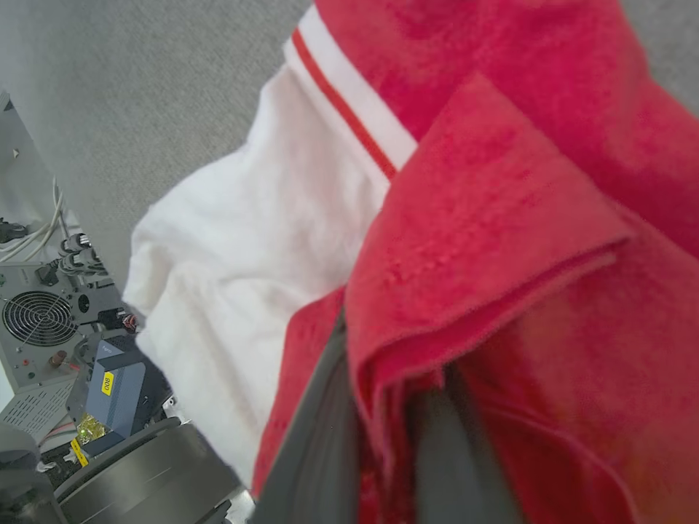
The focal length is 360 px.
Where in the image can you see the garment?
(500, 218)

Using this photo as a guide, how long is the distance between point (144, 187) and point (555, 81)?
0.522 feet

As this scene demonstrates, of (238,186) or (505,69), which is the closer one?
(505,69)

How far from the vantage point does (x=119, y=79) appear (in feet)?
0.504

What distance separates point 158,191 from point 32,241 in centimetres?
98.7

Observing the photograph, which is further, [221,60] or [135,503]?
[135,503]

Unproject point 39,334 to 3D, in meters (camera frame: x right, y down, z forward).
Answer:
(-0.536, 0.125, 0.642)

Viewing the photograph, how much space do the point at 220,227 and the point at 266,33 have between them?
2.74 inches

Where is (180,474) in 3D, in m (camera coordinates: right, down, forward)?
(-0.150, 0.190, 0.327)

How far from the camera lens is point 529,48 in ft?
0.281

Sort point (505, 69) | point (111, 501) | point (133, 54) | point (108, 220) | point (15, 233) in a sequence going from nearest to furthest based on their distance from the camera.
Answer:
point (505, 69), point (133, 54), point (108, 220), point (111, 501), point (15, 233)

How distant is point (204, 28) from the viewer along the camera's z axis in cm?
12.9

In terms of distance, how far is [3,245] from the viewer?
0.837 m

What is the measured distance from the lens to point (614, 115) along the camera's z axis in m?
0.077

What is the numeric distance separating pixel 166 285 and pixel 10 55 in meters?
0.163

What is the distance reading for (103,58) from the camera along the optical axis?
15.7cm

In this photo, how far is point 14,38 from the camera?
190mm

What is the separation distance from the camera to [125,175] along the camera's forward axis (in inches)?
6.41
